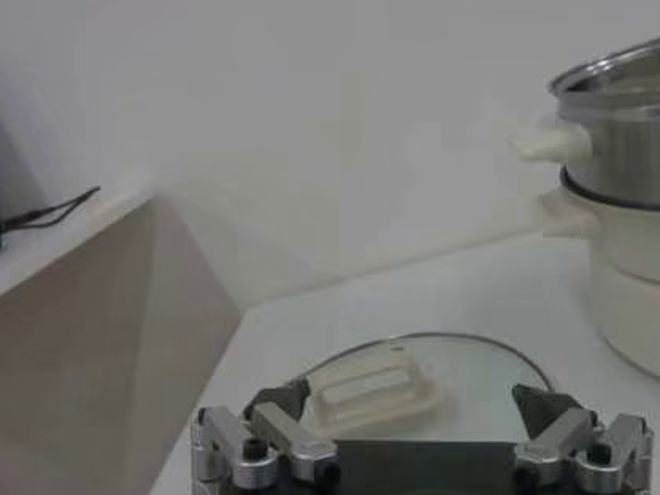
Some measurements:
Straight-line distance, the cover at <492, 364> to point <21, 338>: 73.9cm.
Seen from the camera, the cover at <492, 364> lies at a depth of 44.7cm.
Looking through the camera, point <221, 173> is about 72.0cm away.
